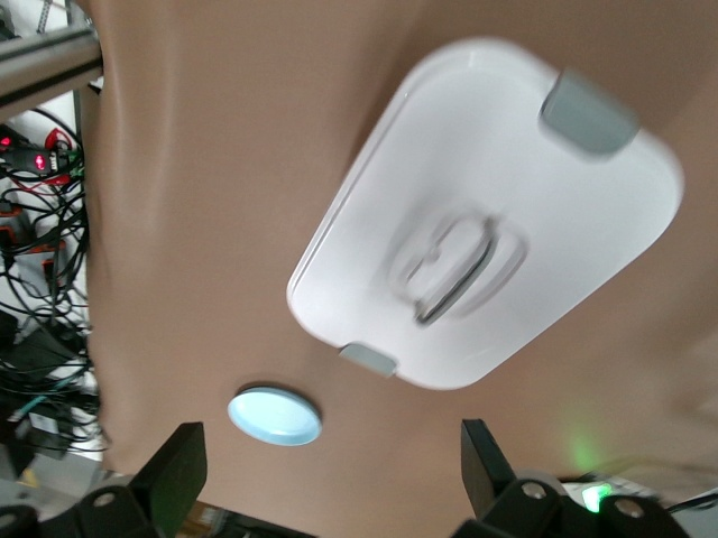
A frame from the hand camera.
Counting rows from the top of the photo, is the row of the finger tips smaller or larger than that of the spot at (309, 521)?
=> The row number is smaller for the finger tips.
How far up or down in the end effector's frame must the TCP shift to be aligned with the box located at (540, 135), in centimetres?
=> The up/down move of the end effector in its own frame that lines it up with the box located at (540, 135) is 13.8 cm up.
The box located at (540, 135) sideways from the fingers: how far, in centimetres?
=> For the box located at (540, 135): 13.8 cm to the right.
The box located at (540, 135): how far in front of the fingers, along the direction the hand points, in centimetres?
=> 15.5 cm in the pointing direction.
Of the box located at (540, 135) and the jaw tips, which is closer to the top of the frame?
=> The box located at (540, 135) is closer to the top edge than the jaw tips.
